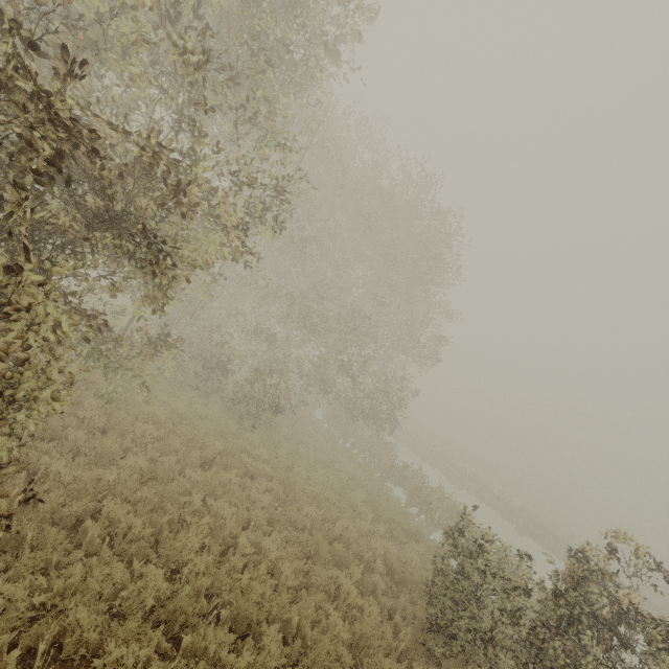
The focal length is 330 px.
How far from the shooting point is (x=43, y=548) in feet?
15.5

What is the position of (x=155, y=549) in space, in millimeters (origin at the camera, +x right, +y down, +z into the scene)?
(-3176, 3805, 5926)

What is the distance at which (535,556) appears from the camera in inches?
997

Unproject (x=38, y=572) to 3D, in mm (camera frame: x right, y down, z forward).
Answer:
(-3956, 3174, 4465)

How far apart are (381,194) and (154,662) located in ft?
52.9

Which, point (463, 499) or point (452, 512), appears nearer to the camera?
point (452, 512)

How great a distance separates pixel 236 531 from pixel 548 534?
3141 centimetres

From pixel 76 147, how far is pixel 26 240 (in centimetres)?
116

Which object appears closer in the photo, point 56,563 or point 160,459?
point 56,563

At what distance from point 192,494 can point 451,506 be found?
13.8 m

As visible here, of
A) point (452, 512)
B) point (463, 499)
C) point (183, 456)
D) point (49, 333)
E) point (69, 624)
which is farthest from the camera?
point (463, 499)

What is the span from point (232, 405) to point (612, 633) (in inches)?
492

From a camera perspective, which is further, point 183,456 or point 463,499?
point 463,499

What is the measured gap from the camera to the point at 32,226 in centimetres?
371

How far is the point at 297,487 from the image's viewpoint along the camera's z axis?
1001 centimetres

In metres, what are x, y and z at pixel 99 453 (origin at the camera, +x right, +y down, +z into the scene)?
(-4.80, 2.43, 6.84)

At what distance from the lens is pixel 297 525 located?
8711 mm

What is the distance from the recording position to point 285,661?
16.5 feet

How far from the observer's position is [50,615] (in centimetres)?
384

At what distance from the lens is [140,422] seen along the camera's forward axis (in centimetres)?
885

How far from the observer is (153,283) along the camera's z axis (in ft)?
17.4

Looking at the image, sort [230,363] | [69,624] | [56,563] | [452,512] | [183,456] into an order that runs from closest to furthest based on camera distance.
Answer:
[69,624]
[56,563]
[183,456]
[230,363]
[452,512]

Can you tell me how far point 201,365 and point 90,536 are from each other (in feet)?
28.7
